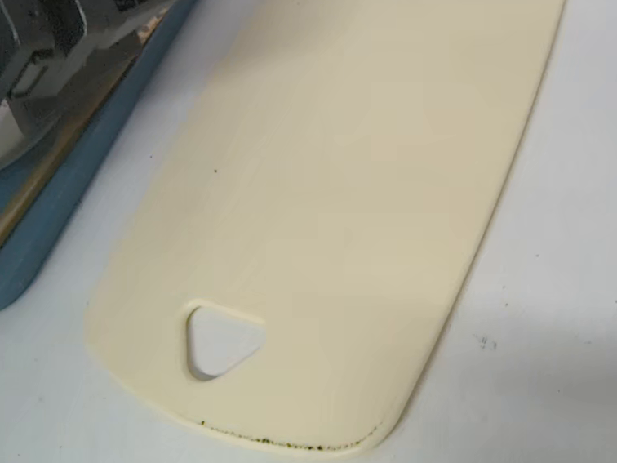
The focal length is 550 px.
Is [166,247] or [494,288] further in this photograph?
[166,247]

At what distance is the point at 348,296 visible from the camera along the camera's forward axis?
0.718 ft

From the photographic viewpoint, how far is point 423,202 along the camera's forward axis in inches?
9.01

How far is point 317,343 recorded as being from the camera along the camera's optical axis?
0.213 meters

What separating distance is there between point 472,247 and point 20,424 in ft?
0.731

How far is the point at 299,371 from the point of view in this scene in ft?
0.688

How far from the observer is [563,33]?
0.818ft

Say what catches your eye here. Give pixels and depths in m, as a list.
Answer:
- cream cutting board (348, 150): 0.260 m

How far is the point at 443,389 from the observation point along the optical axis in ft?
0.613

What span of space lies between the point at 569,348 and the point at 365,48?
18.2cm

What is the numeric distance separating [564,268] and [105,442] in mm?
198

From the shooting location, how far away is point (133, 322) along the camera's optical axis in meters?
0.261

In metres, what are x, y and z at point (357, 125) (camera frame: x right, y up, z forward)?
(0.024, 0.047, 0.267)

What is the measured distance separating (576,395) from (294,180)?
0.491ft

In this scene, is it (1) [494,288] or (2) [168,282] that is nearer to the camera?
(1) [494,288]

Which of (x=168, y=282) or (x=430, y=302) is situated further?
(x=168, y=282)

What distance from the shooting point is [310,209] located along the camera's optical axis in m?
0.250

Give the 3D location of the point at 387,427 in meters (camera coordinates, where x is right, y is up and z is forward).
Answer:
(0.028, -0.064, 0.185)
